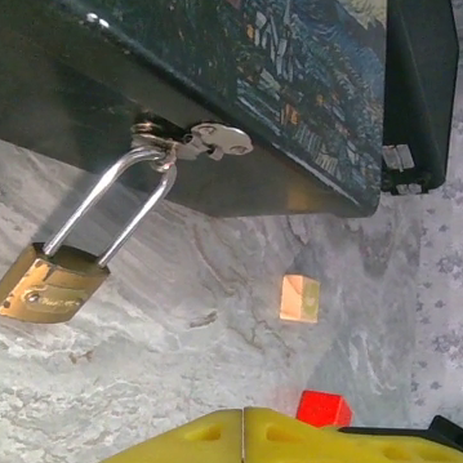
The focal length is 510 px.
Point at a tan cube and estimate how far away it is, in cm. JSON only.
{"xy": [301, 290], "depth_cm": 33.3}
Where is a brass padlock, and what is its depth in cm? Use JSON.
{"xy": [52, 277], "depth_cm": 15.7}
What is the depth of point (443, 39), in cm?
47.2
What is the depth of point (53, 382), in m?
0.18
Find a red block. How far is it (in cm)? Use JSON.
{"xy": [321, 408], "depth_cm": 35.2}
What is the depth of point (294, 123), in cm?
16.0
